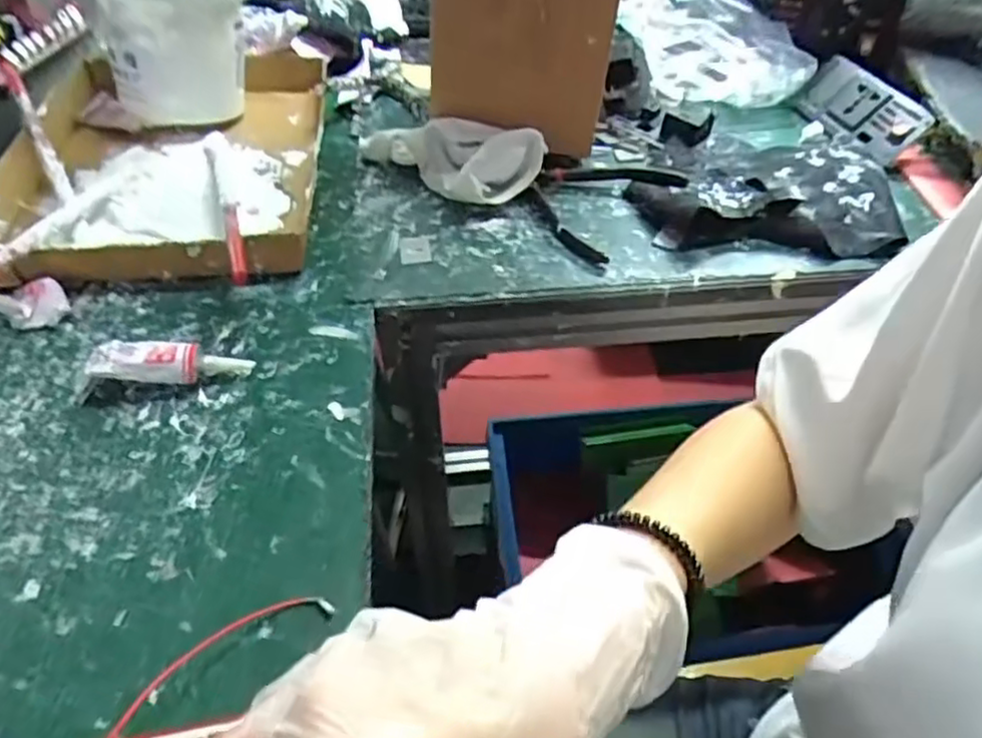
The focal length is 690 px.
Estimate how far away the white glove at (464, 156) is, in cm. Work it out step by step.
Edge pixels: (359, 145), (541, 170)
Physical span ≈ 15.1 cm
Span in pixels = √((541 - 359)² + (170 - 145)²) = 184 px
Distance = focal length × physical span / span in pixels = 690 × 15.1 / 184 = 56.6 cm
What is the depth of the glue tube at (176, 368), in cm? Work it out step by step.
Edge pixels: (78, 393), (255, 363)
Physical span ≈ 10.6 cm
Span in pixels = √((255 - 78)² + (393 - 363)²) = 180 px
Distance = focal length × physical span / span in pixels = 690 × 10.6 / 180 = 40.6 cm
